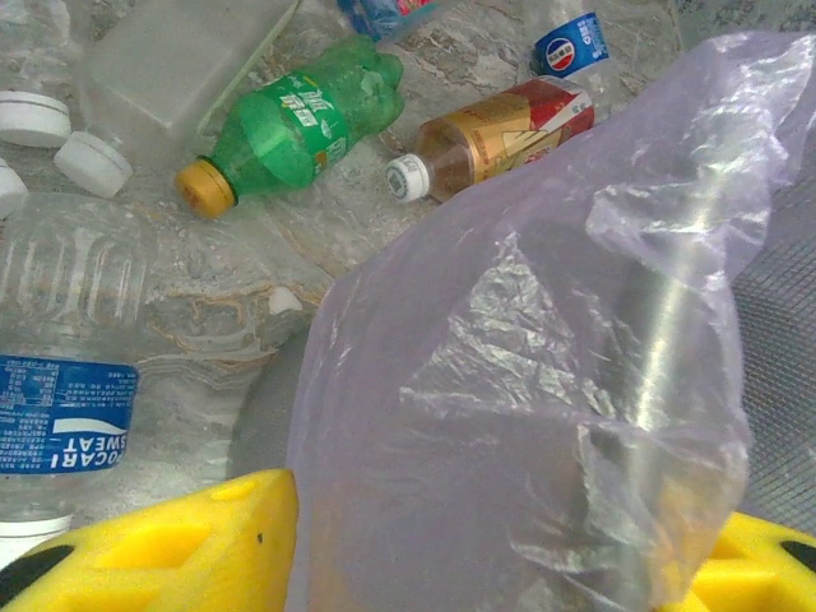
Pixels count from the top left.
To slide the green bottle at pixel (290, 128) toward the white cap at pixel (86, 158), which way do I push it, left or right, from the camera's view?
left
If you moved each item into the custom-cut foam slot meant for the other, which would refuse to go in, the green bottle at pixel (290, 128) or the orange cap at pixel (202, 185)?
the green bottle
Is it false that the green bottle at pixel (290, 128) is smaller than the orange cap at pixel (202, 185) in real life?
yes
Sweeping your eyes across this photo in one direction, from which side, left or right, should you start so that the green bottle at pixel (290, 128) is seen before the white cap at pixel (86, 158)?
right
